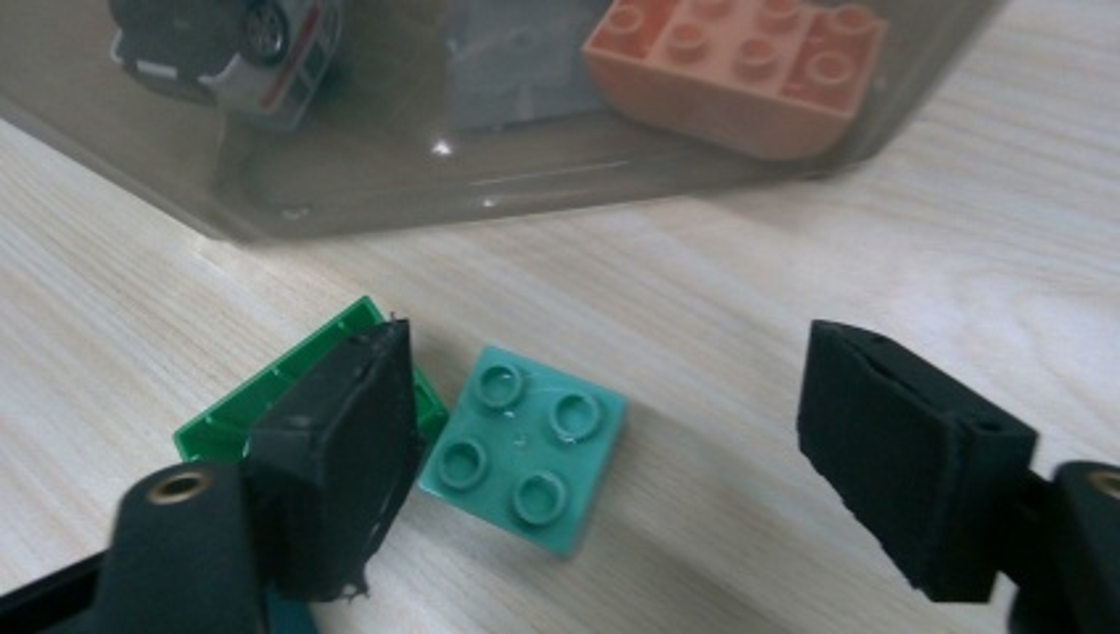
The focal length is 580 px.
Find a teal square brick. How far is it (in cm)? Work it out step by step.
Pixel: (516, 468)
Edge pixels: (493, 521), (562, 372)
Span in the image = √((562 - 493)² + (521 - 372)²) = 164 px
Actual span ≈ 3.1 cm
Depth = focal length · actual span / span in the image = 580 · 3.1 / 164 = 11.0 cm
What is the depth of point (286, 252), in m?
0.16
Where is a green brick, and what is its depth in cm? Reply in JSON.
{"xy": [212, 437], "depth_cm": 11.6}
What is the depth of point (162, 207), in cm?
14.1
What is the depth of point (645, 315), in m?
0.14
